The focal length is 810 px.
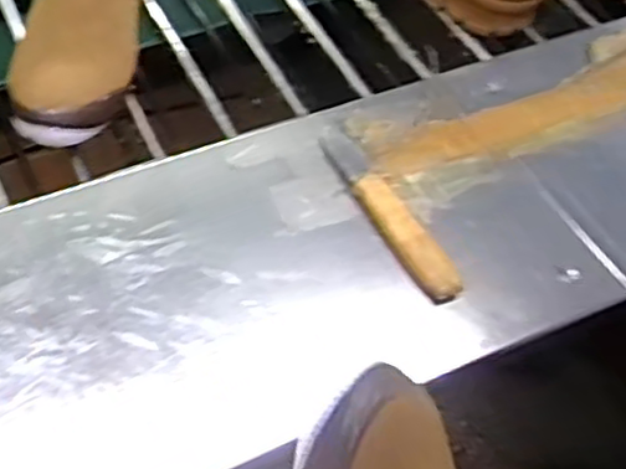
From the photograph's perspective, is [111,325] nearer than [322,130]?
Yes

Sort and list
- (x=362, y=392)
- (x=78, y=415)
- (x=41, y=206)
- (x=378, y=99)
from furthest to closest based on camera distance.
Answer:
(x=378, y=99)
(x=41, y=206)
(x=78, y=415)
(x=362, y=392)

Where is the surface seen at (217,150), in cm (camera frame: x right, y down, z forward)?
(-7.8, -6.8, 66.1)

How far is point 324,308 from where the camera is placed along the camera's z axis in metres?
0.604

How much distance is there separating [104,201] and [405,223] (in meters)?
0.226

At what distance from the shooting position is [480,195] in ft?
2.279

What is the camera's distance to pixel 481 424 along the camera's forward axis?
1378 mm

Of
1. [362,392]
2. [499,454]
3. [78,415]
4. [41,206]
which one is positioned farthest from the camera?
[499,454]

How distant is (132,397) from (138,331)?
0.046 meters

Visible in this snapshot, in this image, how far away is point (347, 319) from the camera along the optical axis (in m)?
0.603

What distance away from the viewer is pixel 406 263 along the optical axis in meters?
0.639

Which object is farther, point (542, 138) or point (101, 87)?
point (542, 138)

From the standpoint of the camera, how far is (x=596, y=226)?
2.318 feet

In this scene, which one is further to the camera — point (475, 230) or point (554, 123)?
point (554, 123)

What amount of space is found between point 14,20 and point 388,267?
0.421 m

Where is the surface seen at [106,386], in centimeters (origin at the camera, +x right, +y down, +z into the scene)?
(-13.5, 10.0, 52.7)

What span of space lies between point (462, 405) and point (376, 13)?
73.9 cm

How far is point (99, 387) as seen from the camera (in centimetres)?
52.5

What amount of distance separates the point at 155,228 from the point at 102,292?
6.9 centimetres

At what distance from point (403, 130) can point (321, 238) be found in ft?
0.475

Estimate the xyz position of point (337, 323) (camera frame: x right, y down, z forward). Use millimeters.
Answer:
(13, 62, 600)

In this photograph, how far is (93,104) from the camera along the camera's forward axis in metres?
0.640

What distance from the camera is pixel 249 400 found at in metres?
0.557
